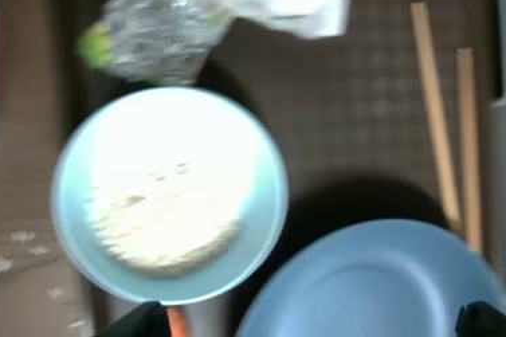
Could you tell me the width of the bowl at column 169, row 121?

Roughly 12.1 cm

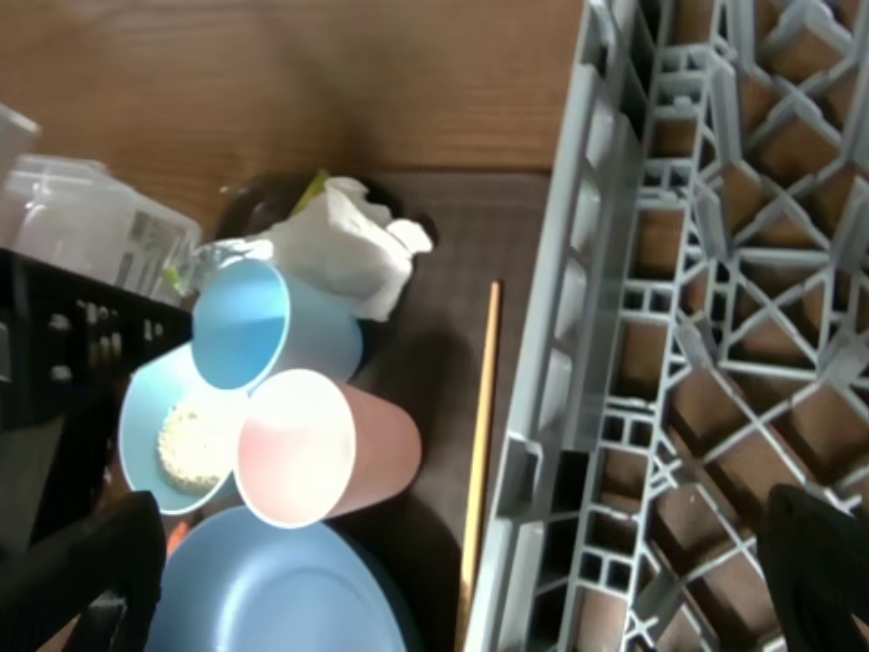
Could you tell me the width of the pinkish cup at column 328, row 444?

Roughly 6.7 cm

